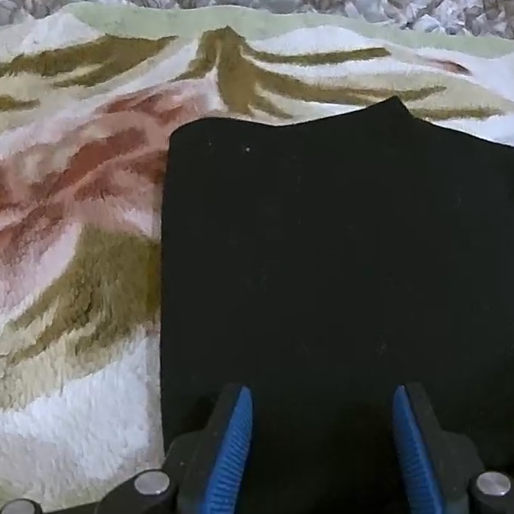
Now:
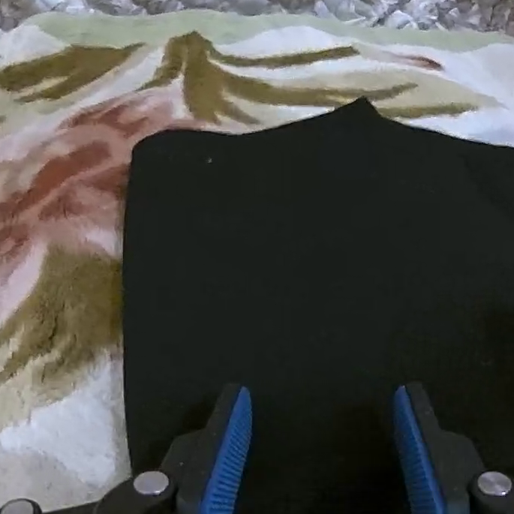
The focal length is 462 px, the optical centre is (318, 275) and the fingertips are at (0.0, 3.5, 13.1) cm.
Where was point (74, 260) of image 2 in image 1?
[111, 239]
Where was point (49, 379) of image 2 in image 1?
[83, 352]
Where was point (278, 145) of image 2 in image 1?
[313, 140]
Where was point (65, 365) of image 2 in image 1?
[100, 339]
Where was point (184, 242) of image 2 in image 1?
[223, 225]
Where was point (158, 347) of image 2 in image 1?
[191, 331]
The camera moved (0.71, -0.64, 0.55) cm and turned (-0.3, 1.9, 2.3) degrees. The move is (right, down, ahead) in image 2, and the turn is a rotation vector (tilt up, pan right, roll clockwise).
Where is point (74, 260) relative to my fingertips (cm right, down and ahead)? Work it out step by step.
Same point in image 1: (111, 239)
Lens distortion: too large to triangulate
Depth by eye ≈ 17.1 cm
Right of the camera ≈ -10.0 cm
Down from the camera ≈ -0.6 cm
Offset = (right, down, depth) − fingertips = (-10.0, -0.6, 17.1) − (0.0, 3.5, 13.1) = (-10.0, -4.1, 4.0) cm
Between the fingers? no
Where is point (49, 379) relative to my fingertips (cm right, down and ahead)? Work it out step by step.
Same point in image 1: (83, 352)
Lens distortion: too large to triangulate
Depth by eye ≈ 13.6 cm
Right of the camera ≈ -9.2 cm
Down from the camera ≈ 3.6 cm
Offset = (right, down, depth) − fingertips = (-9.2, 3.6, 13.6) − (0.0, 3.5, 13.1) = (-9.2, 0.1, 0.5) cm
Between the fingers? no
